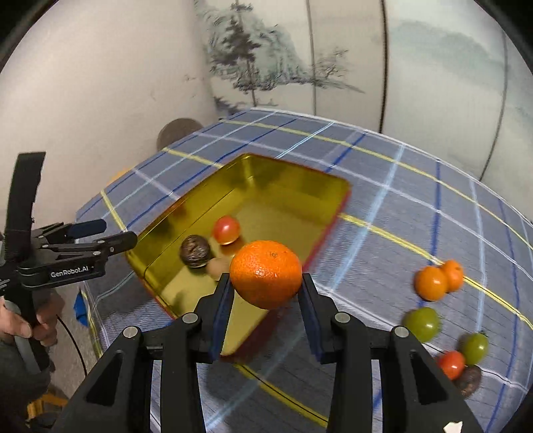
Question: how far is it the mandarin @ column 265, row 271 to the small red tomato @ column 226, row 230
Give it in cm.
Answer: About 14.0 cm.

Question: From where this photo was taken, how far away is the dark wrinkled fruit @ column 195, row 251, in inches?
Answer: About 8.6 in.

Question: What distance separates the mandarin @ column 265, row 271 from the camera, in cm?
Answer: About 10.1 cm.

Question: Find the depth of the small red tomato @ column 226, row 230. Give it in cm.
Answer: About 23.2 cm.

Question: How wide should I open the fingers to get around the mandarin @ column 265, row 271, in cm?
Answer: About 3.8 cm.

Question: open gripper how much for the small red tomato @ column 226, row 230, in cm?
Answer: About 3.3 cm.

